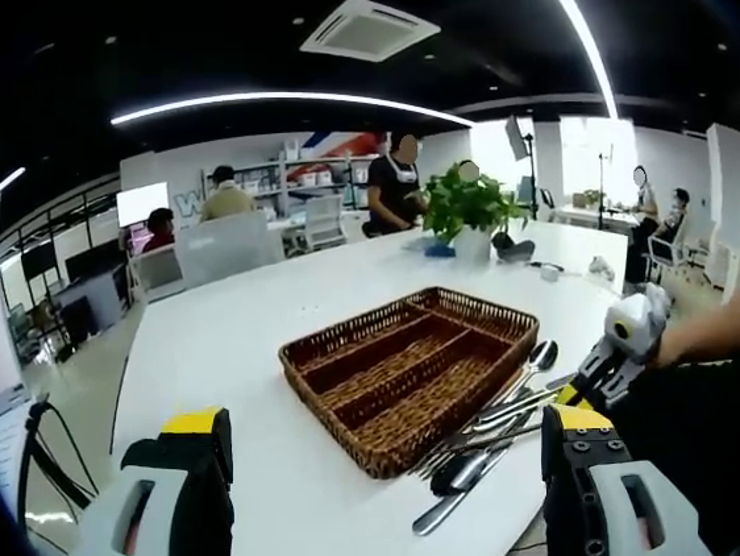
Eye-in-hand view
<question>What's the depth to the brown wicker tray at <324, 411> (cm)? No need to be exact. Format: JSON</question>
<answer>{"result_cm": 27}</answer>
<question>The surface at <163, 399> and the potted plant at <469, 207>: which of them is farther from the lens? Format: JSON</question>
<answer>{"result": "potted plant at <469, 207>"}</answer>
<question>Say the depth of the white table at <258, 314>. Give it in cm. No need to be exact. Format: JSON</question>
<answer>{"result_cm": 62}</answer>
<question>Is the surface at <425, 107> farther from the camera than the surface at <223, 79>? Format: JSON</question>
<answer>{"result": true}</answer>
<question>Depth check: which is nearer the camera, the surface at <432, 509> or the surface at <518, 81>? Format: JSON</question>
<answer>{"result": "surface at <432, 509>"}</answer>
<question>Compare the depth of the surface at <237, 282> and the surface at <433, 73>. Which is farther? Format: JSON</question>
<answer>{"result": "surface at <433, 73>"}</answer>
<question>What's the straight distance from the white table at <258, 314> over to the potted plant at <469, 207> (cm)? No need to be exact. Format: JSON</question>
<answer>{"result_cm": 68}</answer>
